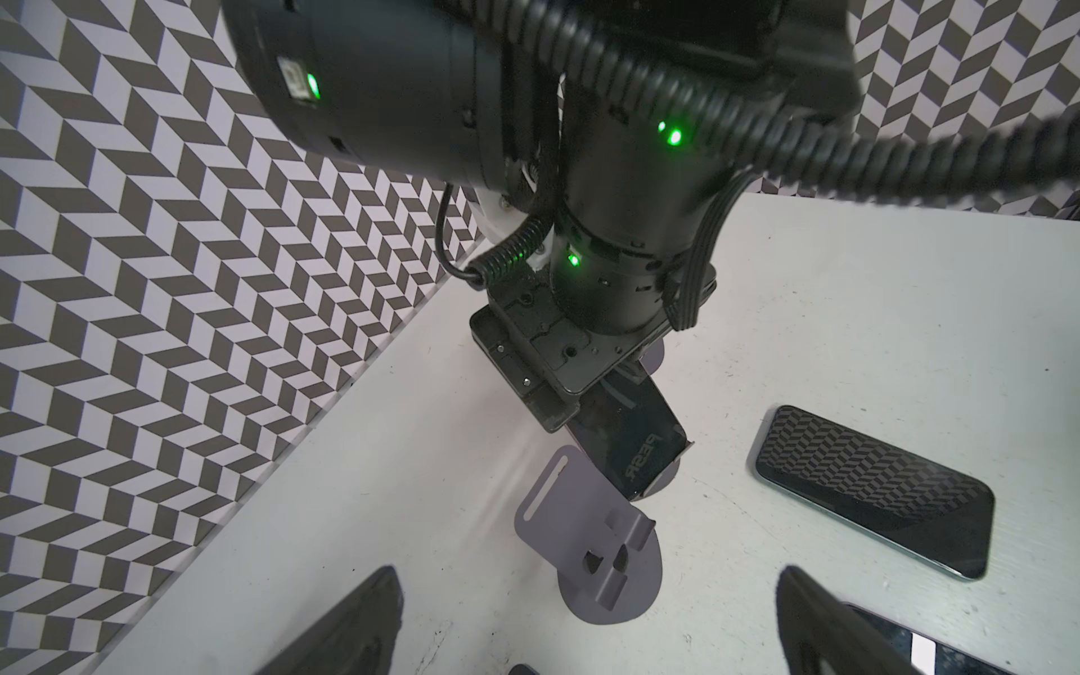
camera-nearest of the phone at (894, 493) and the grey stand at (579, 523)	The grey stand
